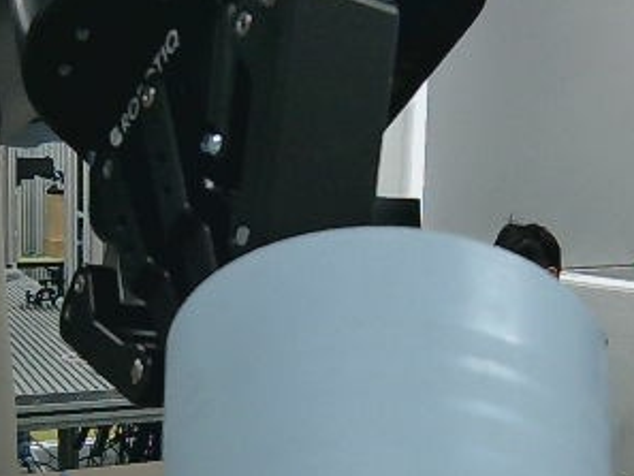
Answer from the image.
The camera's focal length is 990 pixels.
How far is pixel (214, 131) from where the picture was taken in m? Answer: 0.254 metres.
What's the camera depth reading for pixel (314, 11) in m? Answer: 0.238 metres.
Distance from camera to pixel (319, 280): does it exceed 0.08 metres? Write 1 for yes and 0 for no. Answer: 1
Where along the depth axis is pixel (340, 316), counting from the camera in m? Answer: 0.153 metres.
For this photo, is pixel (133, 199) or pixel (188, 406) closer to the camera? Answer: Pixel (188, 406).
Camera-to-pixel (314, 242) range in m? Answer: 0.161 metres.
